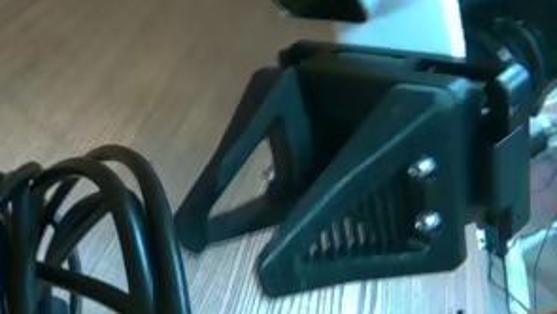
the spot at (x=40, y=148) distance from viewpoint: 431 millimeters
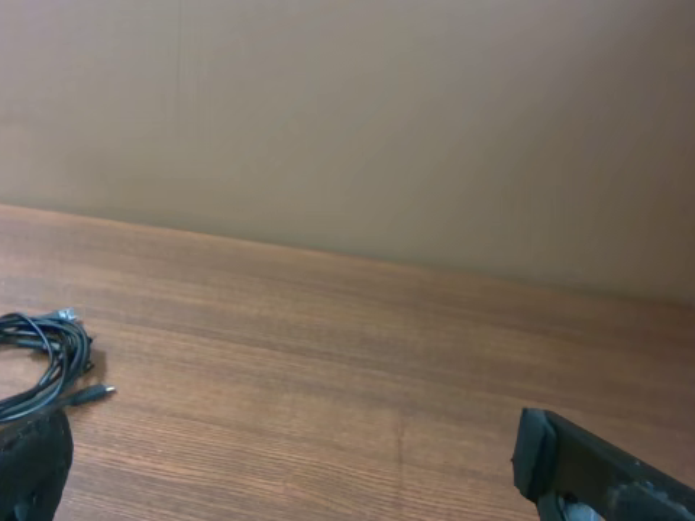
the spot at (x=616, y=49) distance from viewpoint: 543 millimeters
